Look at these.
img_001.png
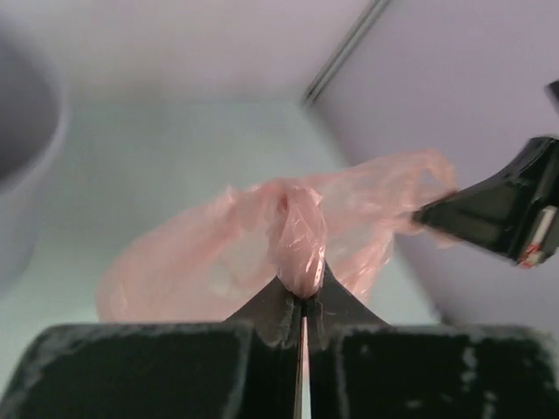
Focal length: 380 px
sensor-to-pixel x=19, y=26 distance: 21.1 inches.
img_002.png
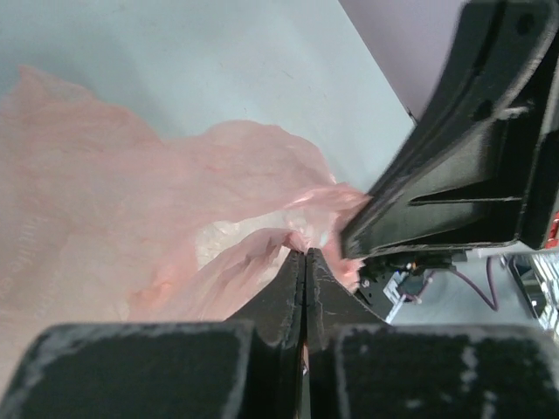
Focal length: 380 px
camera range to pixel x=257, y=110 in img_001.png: 37.2 inches.
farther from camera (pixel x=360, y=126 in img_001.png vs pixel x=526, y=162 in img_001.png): Pixel x=360, y=126 in img_001.png.
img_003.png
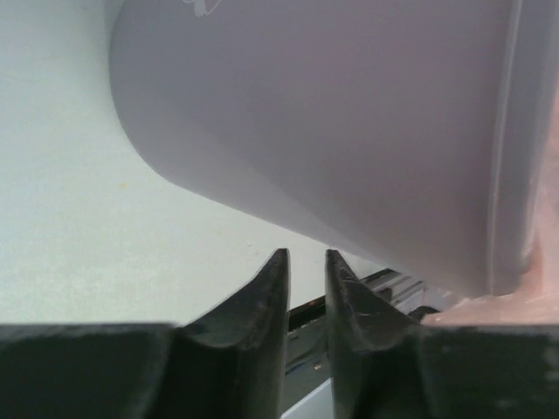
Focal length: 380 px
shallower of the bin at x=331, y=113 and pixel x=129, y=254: The bin at x=331, y=113.
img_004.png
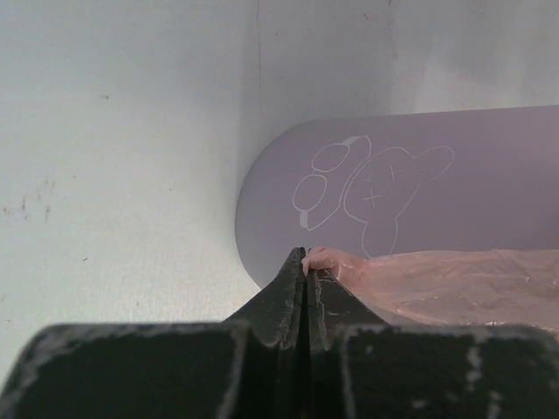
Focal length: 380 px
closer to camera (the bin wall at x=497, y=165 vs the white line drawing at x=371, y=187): The bin wall.
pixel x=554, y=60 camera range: 22.8 inches.
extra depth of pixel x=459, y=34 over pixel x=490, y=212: 11.6 inches.
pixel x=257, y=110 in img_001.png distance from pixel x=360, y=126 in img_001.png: 10.4 inches.
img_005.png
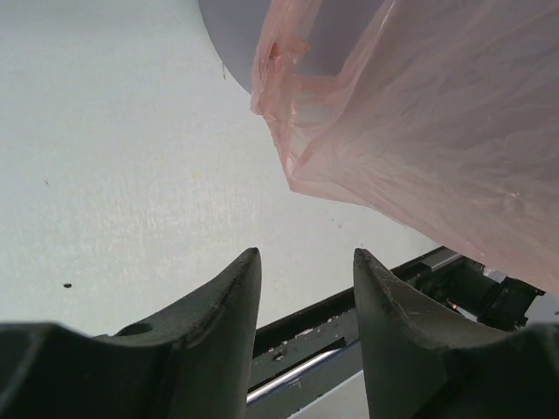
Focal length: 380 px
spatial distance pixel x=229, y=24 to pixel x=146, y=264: 6.9 inches.
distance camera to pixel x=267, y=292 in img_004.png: 3.9 inches.
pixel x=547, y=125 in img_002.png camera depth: 5.4 inches.
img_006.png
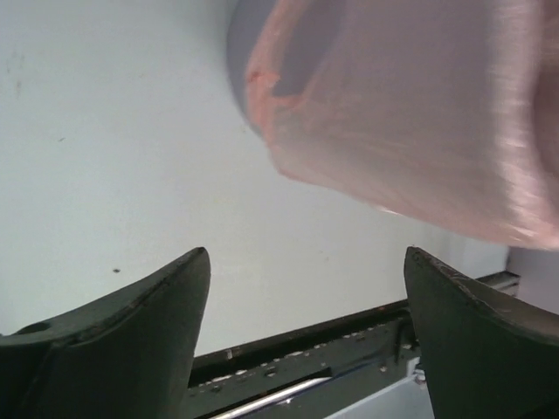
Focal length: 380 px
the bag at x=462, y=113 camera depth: 5.9 inches.
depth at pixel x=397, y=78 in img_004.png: 16.0 inches.
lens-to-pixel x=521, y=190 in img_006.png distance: 6.1 inches.
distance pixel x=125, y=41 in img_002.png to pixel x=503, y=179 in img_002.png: 17.3 inches.
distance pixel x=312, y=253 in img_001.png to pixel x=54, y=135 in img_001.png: 13.1 inches.
